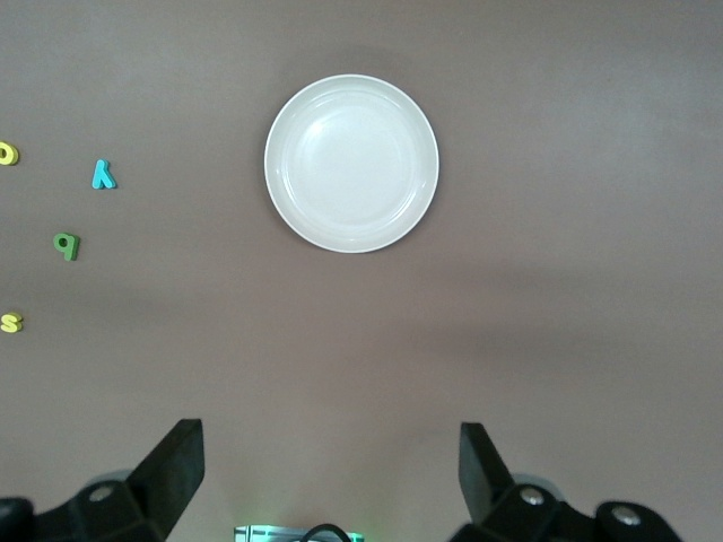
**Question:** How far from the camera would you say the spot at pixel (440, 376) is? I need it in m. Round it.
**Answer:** About 0.59 m

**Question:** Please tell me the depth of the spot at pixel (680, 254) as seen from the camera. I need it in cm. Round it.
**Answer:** About 55 cm

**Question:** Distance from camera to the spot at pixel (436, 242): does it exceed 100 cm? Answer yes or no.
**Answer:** No

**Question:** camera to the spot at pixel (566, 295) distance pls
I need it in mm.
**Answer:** About 561 mm

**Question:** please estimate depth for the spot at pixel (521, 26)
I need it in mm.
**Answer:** About 482 mm

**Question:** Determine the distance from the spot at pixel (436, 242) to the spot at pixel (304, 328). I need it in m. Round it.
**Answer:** About 0.20 m

